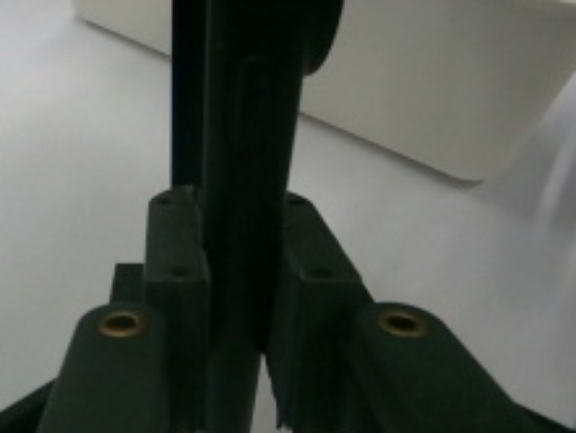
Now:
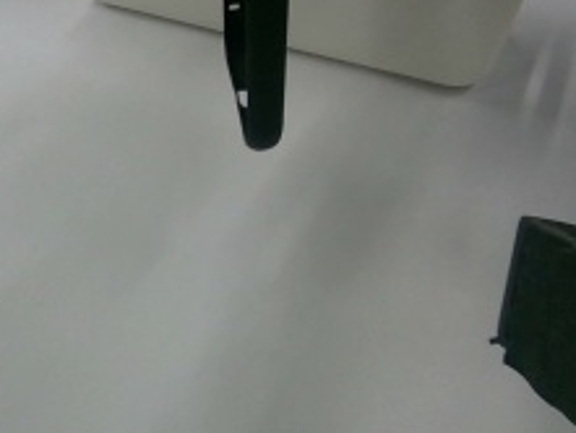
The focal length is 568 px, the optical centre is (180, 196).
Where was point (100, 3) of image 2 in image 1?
[80, 19]
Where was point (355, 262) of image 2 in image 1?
hidden
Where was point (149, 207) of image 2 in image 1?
[87, 283]
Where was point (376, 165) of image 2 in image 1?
[362, 266]
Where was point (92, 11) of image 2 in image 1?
[70, 27]
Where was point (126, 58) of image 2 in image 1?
[96, 88]
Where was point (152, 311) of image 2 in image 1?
hidden
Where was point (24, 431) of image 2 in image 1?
out of view
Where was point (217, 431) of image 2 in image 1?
out of view
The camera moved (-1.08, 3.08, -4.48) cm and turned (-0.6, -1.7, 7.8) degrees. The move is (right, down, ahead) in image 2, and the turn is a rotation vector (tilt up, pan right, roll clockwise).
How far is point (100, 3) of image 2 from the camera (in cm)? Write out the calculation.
Match in image 1: (80, 19)
Lens distortion: small
With the camera's turn undone = (80, 19) rotated by (0.6, 1.7, -7.8) degrees = (74, 27)
Shift in x = 74 − 100 = -26 px
Pixels from centre = 74 − 180 = -106 px
Depth = (focal length × move right − pixels from centre × move ahead) ÷ shift = (568 × (-1.08) − (-106) × (-4.48)) ÷ (-26) = (-613.44 − 474.88) ÷ (-26) = -1088.32 ÷ (-26) = 41.9 cm
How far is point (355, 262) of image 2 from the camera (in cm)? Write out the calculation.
Match in image 1: hidden, so can't triangulate
Estimated depth ≈ 23.7 cm
